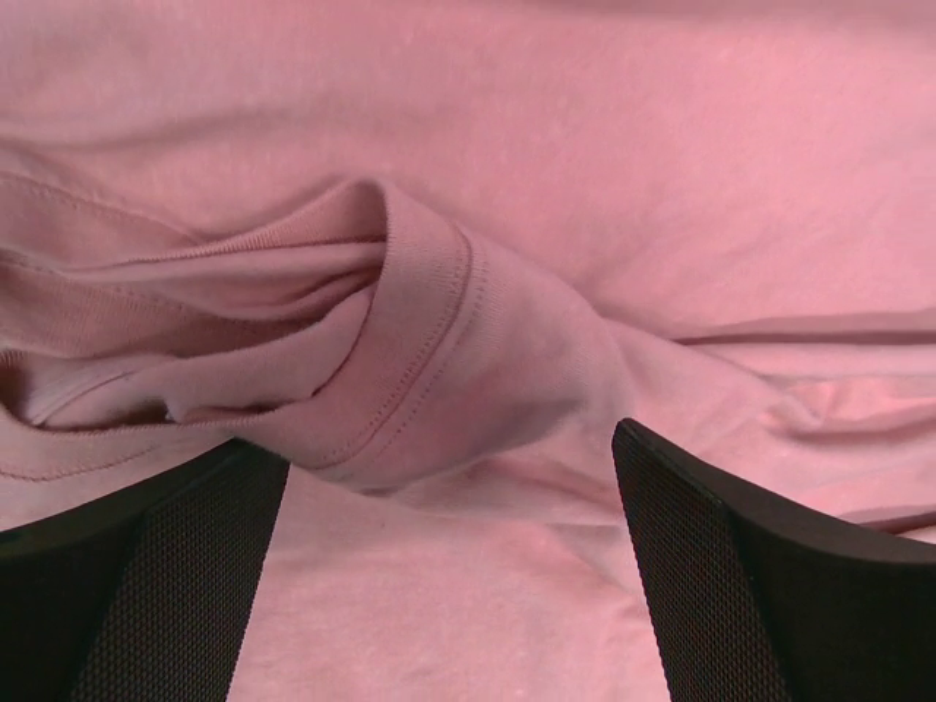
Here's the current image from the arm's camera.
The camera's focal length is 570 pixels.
How far past the fingertips, in the pointing direction, is the cloth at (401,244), in inches? Answer in JSON.
Answer: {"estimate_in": 1}
Is my end effector aligned on the cloth inside 1.1 inches? Answer in JSON.
Answer: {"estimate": false}
